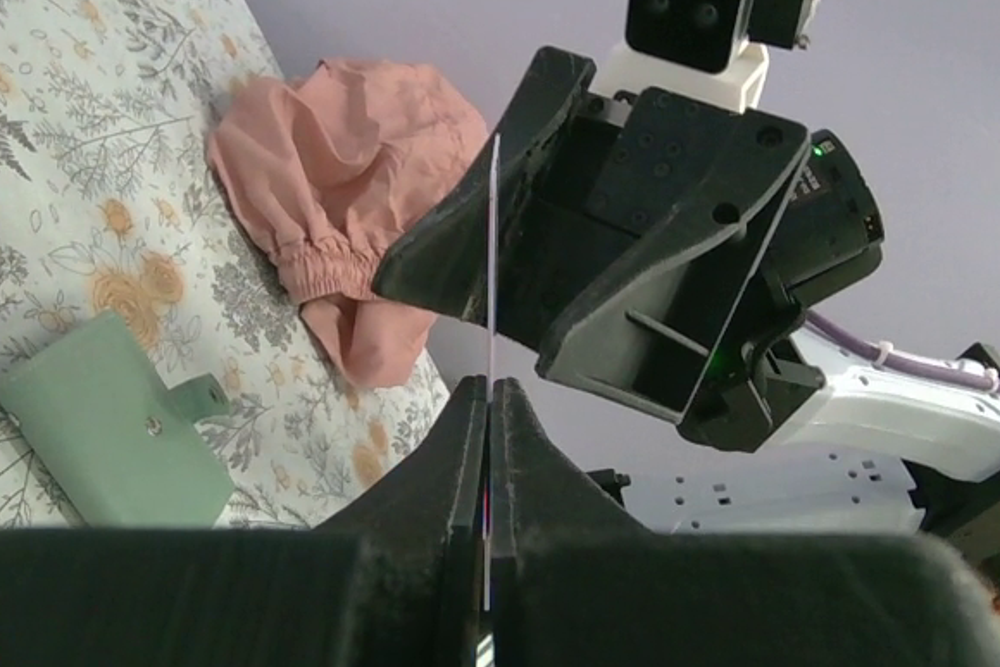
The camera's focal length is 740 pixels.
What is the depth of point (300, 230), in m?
0.495
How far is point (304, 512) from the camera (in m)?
0.430
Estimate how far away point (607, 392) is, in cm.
19.9
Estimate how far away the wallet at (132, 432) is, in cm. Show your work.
True size ~ 7.9 cm
Endpoints: (60, 485), (211, 376)
Size in the image = sqrt((211 - 60)**2 + (485 - 376)**2) = 186 px
Distance = focal length * true size / size in the image = 740 * 7.9 / 186 = 31.4 cm
